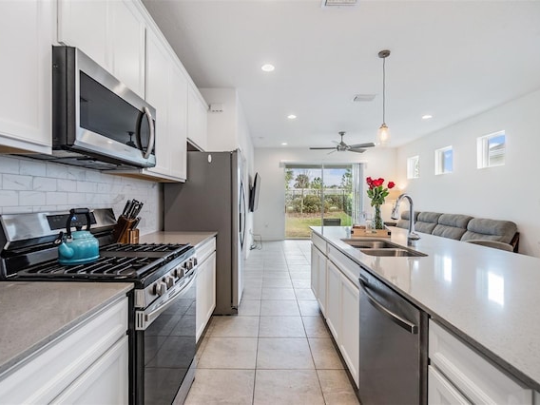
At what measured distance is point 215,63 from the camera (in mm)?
3114

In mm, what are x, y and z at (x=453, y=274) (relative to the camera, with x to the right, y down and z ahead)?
(860, 335, 1283)

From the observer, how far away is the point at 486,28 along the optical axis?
2.46 m

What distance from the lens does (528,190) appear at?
13.5ft

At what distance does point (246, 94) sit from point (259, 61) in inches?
40.7

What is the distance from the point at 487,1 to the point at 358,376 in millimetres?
2871

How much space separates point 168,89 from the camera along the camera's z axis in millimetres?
2285

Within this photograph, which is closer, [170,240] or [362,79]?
[170,240]

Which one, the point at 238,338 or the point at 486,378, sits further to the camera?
the point at 238,338

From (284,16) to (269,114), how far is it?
2775mm

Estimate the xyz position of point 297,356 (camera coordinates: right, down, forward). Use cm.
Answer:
(21, 122, 218)

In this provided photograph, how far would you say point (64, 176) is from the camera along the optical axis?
5.11 feet

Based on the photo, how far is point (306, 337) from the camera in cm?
246

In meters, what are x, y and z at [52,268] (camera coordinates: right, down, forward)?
(-0.99, 0.30, 1.24)

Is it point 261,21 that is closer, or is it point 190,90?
point 261,21

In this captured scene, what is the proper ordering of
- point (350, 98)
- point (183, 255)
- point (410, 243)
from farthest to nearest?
point (350, 98), point (410, 243), point (183, 255)

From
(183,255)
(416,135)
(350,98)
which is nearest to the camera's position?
(183,255)

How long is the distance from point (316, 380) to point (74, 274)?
1.65 m

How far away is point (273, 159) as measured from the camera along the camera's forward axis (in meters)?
8.37

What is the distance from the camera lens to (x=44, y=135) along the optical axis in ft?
3.45

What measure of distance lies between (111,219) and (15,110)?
114 centimetres

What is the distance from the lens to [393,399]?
45.1 inches

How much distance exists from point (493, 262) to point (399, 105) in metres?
3.68
